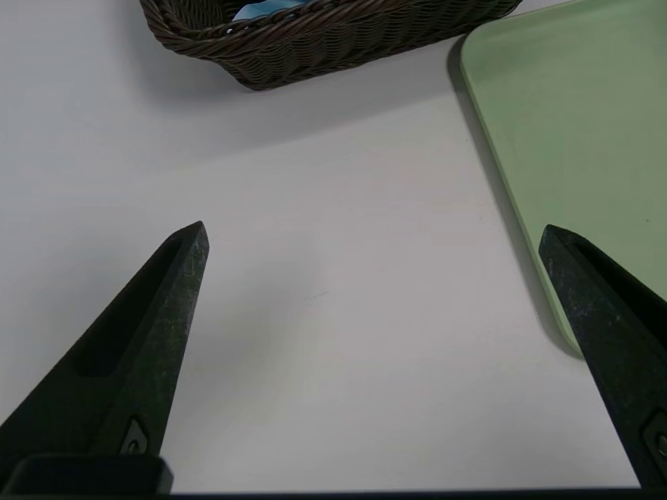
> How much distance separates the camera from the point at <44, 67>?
39.2 cm.
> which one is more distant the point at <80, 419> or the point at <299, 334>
The point at <299, 334>.
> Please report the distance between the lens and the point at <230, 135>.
35.7 cm.
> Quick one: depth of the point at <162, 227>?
33.9 cm.
